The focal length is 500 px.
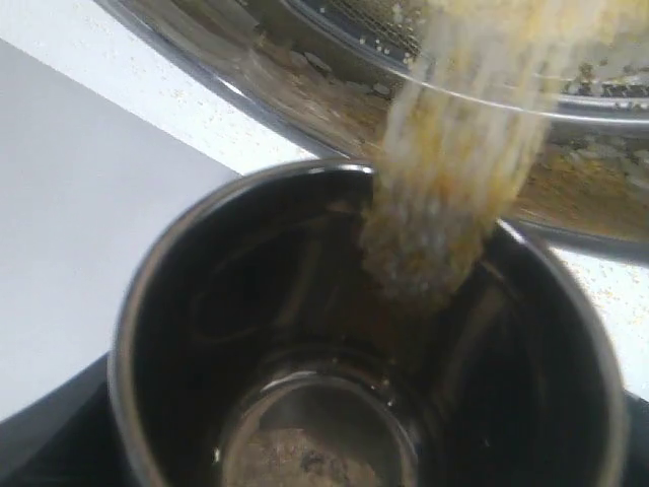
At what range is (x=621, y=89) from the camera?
0.454ft

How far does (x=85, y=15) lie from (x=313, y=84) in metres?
0.191

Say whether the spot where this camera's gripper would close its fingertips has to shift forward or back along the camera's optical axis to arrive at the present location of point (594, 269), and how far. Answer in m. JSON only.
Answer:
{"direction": "forward", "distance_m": 0.136}

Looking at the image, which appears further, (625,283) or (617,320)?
(617,320)

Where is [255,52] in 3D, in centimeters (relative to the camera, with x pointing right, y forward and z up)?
(-2.2, 16.2, 5.5)

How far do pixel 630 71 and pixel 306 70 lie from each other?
94 mm

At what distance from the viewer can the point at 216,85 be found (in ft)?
0.527

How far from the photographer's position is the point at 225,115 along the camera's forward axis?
32.9cm

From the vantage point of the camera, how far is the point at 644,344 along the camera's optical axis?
314 mm

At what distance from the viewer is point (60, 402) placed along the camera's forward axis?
0.072 metres

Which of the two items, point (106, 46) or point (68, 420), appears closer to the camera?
point (68, 420)

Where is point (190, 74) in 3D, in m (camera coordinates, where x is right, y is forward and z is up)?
(-0.042, 0.158, 0.046)

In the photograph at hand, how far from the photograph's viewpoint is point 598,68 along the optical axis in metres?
0.136

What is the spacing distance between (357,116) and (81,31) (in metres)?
0.232

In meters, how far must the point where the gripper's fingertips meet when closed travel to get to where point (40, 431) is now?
0.067

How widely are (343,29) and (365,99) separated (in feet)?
0.079

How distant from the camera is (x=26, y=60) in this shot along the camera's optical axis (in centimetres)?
47.1

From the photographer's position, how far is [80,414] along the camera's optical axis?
0.070m

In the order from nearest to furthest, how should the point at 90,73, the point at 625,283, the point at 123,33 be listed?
the point at 625,283
the point at 123,33
the point at 90,73

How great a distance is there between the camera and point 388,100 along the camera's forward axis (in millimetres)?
175

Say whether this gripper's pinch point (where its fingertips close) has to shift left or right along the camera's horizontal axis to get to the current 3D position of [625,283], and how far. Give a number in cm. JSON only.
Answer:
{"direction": "right", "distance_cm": 15.0}

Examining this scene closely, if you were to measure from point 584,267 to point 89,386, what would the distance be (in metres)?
0.246

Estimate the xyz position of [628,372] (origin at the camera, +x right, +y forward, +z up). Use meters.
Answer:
(0.227, 0.376, -0.113)

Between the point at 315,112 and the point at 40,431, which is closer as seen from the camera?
the point at 40,431

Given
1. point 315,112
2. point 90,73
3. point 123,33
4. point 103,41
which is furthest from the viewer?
point 90,73

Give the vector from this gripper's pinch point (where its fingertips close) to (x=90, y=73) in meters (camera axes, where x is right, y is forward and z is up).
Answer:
(-0.182, 0.271, 0.146)

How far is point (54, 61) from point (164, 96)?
0.410 ft
